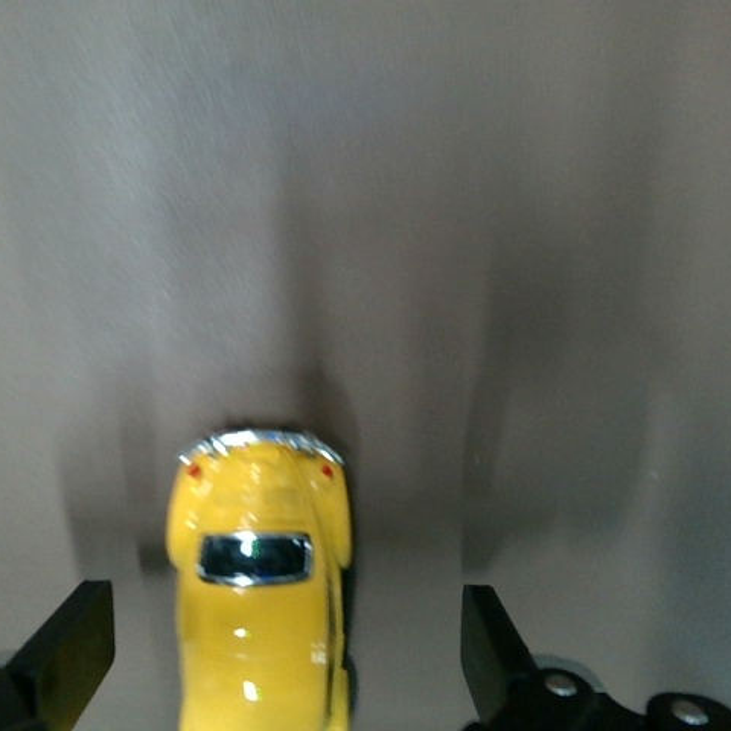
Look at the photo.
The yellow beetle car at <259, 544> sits 4.1 centimetres from the gripper's fingertips.
